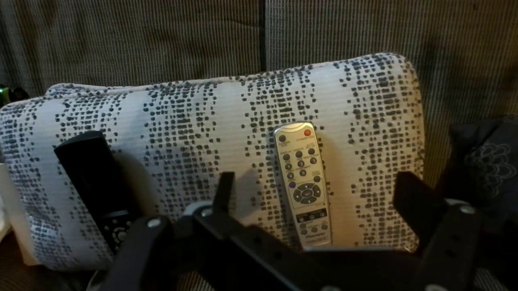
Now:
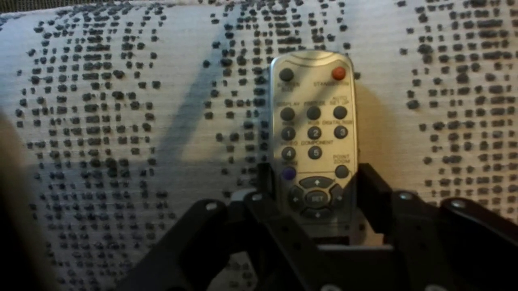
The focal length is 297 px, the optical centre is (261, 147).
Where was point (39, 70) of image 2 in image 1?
[153, 135]
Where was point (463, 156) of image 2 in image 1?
[377, 165]
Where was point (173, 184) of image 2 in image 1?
[231, 189]
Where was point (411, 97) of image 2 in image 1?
[350, 137]
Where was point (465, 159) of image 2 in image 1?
[378, 166]
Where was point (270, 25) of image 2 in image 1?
[274, 100]
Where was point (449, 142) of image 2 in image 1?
[370, 158]
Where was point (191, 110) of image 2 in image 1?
[238, 152]
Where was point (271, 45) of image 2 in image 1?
[276, 113]
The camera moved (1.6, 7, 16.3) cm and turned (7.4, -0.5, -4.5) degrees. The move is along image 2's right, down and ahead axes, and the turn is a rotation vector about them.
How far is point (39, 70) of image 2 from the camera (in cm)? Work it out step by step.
Same point in image 1: (153, 135)
Lens distortion: small
Without the rotation = (153, 135) rotated by (-7.4, 0.5, 4.5) degrees = (156, 165)
Disparity in x = 156 − 39 = 117 px
Pixels from centre = 156 − 261 = -105 px
Depth = (focal length × move right − pixels from centre × move ahead) ÷ disparity = (297 × 1.6 − (-105) × 16.3) ÷ 117 = (475.2 − (-1711.5)) ÷ 117 = 2186.7 ÷ 117 = 18.7 cm
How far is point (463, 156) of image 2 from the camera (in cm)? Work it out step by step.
Same point in image 1: (377, 165)
Lens distortion: small
Without the rotation = (377, 165) rotated by (-7.4, 0.5, 4.5) degrees = (379, 214)
Disparity in x = 379 − 463 = -84 px
Pixels from centre = 379 − 261 = 118 px
Depth = (focal length × move right − pixels from centre × move ahead) ÷ disparity = (297 × 1.6 − 118 × 16.3) ÷ (-84) = (475.2 − 1923.4) ÷ (-84) = -1448.2 ÷ (-84) = 17.2 cm
